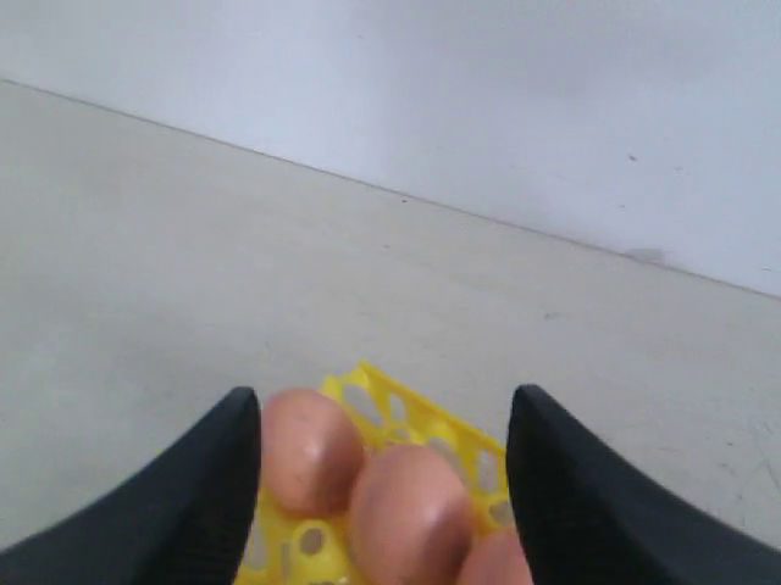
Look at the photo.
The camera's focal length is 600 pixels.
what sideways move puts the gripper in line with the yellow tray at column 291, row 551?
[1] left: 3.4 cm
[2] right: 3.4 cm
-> 1
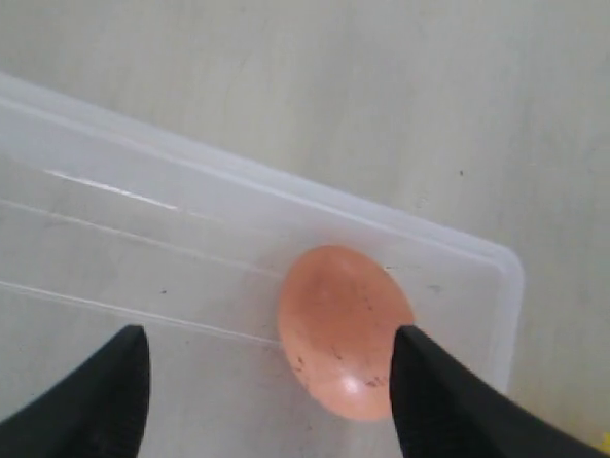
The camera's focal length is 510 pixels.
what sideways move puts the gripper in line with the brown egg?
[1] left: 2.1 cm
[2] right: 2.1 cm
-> 2
